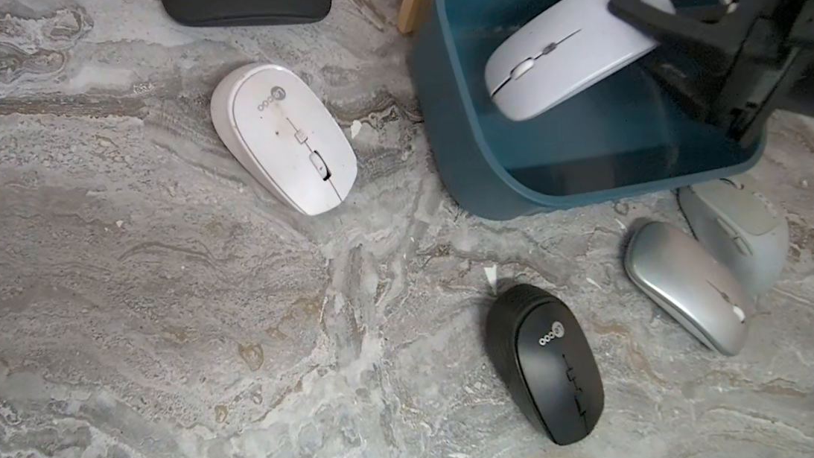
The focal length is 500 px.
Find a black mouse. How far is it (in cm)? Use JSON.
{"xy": [538, 352], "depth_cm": 29.8}
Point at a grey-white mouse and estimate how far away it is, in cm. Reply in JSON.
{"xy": [672, 268], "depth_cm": 35.4}
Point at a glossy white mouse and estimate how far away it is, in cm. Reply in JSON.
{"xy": [737, 222], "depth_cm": 36.1}
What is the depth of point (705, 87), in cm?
29.1
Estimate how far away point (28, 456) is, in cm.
24.4
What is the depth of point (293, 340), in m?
0.290
